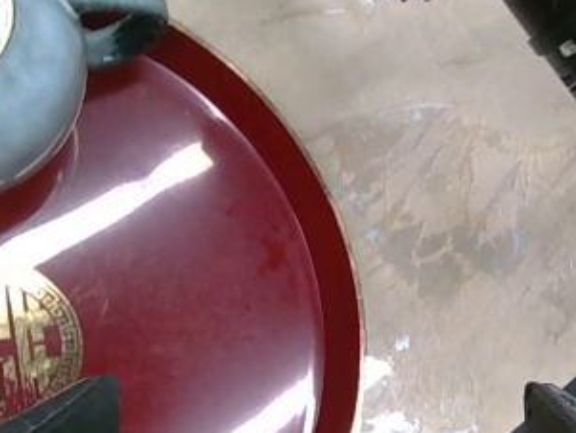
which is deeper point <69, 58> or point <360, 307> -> point <360, 307>
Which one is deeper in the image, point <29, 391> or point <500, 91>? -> point <500, 91>
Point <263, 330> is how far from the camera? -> roughly 0.332 meters
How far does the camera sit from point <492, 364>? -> roughly 0.368 meters
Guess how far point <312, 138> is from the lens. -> roughly 0.360 meters
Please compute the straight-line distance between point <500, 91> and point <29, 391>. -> roughly 0.273 meters
